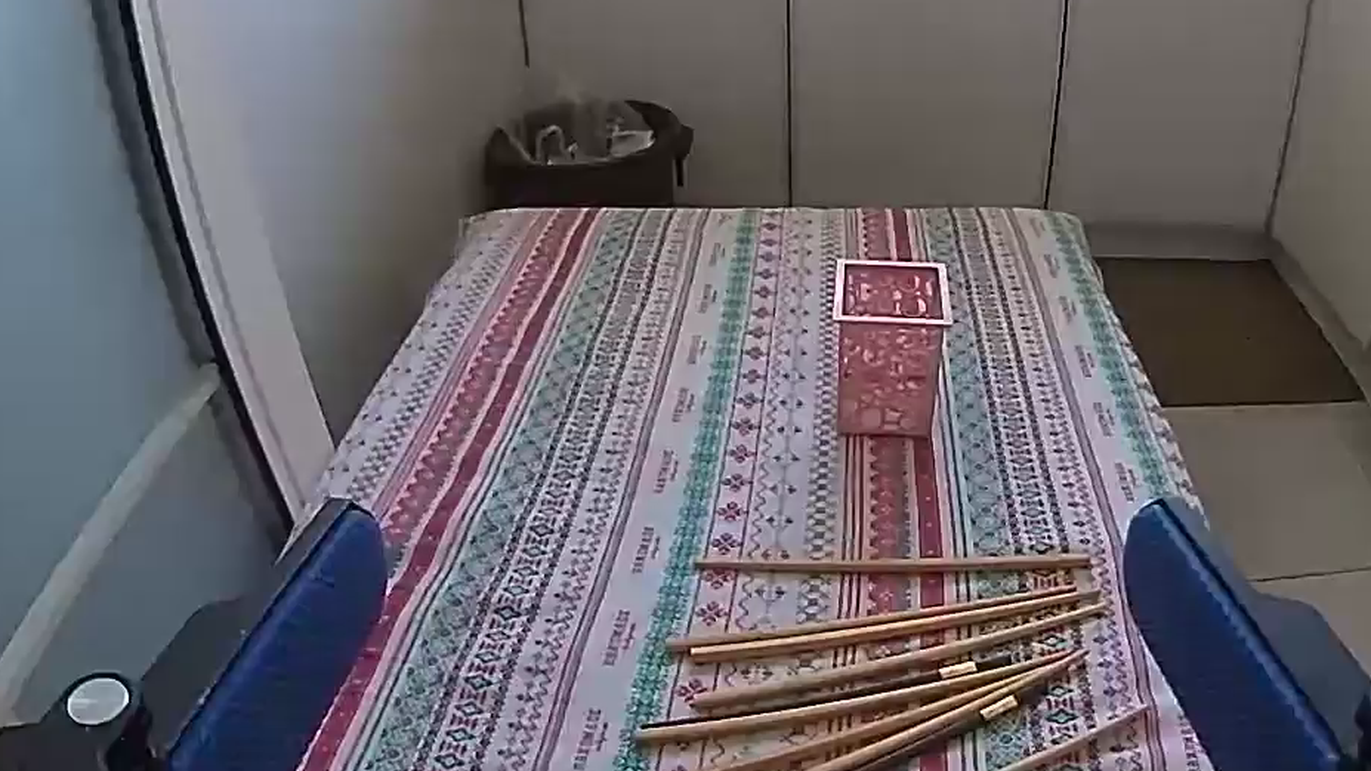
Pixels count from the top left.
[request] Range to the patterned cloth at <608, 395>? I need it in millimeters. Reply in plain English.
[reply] In camera coordinates, the patterned cloth at <608, 395> has a depth of 670 mm.
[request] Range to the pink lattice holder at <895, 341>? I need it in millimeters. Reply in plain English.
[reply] In camera coordinates, the pink lattice holder at <895, 341> has a depth of 585 mm.
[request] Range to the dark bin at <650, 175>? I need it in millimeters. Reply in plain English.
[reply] In camera coordinates, the dark bin at <650, 175> has a depth of 1157 mm.
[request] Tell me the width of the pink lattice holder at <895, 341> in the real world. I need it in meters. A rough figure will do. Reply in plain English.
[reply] The real-world width of the pink lattice holder at <895, 341> is close to 0.07 m.
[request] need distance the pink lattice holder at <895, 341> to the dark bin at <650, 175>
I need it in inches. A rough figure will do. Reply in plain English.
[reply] The distance separating the pink lattice holder at <895, 341> and the dark bin at <650, 175> is roughly 25 in.
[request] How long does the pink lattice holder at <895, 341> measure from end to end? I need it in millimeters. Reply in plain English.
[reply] The real-world length of the pink lattice holder at <895, 341> comes to approximately 121 mm.
